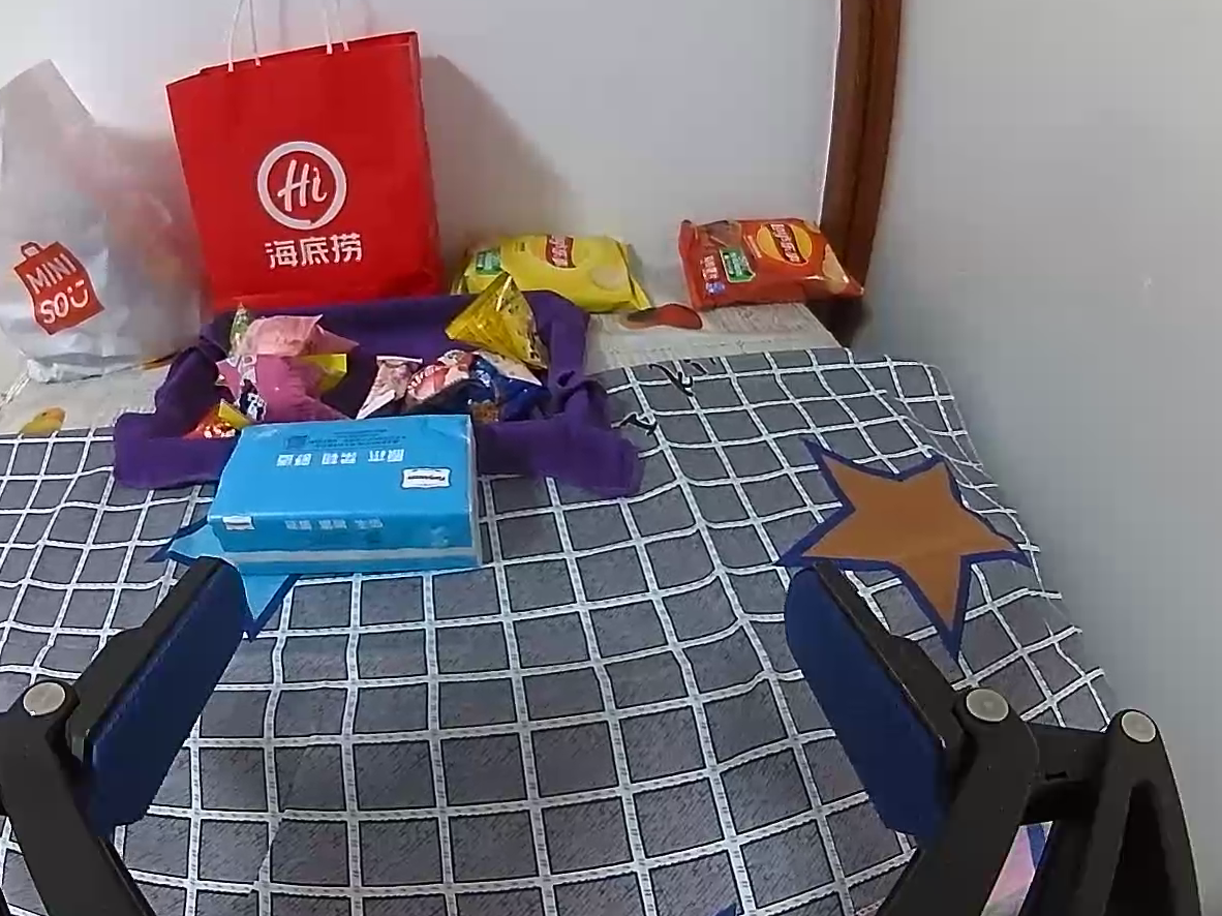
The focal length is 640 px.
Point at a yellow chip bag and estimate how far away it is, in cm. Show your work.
Location: (586, 273)
Opposite edges: (462, 269), (632, 276)
Size in pixels = √((632 − 462)² + (276 − 269)²) = 170 px
True size ≈ 16.9 cm
Depth = focal length × true size / size in pixels = 640 × 16.9 / 170 = 63.6 cm
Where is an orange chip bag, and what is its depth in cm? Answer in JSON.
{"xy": [730, 258], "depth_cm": 63.2}
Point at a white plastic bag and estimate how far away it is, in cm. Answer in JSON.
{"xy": [75, 240], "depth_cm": 48.0}
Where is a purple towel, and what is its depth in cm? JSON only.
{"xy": [569, 441], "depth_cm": 41.9}
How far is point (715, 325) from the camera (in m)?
0.602
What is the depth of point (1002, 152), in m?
0.413
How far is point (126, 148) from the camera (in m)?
0.576
